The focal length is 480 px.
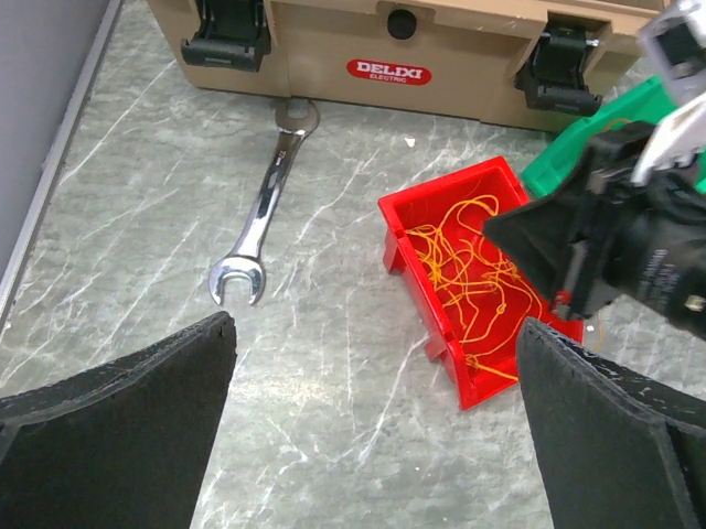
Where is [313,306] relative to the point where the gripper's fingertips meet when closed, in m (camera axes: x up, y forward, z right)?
(-0.020, 0.285, -0.042)

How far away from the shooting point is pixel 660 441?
6.4cm

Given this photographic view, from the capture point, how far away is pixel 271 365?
0.416 metres

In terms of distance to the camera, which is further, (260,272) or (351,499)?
(260,272)

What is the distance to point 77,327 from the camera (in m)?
0.422

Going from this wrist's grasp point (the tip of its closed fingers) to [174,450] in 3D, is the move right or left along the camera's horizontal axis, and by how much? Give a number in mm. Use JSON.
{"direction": "left", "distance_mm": 48}

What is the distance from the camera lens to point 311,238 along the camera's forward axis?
456 mm

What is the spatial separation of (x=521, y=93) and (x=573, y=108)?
11.1 centimetres

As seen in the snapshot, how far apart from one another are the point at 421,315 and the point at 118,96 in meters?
0.375

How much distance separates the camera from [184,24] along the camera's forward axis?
410 millimetres

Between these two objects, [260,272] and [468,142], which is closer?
[260,272]

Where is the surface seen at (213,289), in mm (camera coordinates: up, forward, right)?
(-22, 431, -121)

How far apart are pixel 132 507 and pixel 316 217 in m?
0.381

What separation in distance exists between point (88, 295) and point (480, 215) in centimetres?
36.2

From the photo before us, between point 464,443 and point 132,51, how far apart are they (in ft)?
1.680

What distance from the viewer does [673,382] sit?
420mm

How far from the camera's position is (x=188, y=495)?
118mm

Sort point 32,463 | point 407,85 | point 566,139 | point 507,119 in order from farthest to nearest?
point 507,119
point 407,85
point 566,139
point 32,463

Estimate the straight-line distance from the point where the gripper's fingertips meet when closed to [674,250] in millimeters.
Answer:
143

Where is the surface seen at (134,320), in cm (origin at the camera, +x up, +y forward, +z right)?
(-4.8, 42.5, -18.7)

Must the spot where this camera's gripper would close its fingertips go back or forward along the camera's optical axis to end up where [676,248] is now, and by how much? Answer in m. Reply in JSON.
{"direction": "forward", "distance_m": 0.046}

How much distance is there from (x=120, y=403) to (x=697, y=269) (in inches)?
8.41

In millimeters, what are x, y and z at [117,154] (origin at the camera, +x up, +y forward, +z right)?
(106, 478, -225)

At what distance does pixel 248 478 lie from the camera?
38.6cm

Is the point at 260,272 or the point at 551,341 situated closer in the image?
the point at 551,341

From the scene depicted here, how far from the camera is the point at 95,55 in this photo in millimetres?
521

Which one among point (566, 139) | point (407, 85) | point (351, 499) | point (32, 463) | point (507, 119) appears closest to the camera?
point (32, 463)
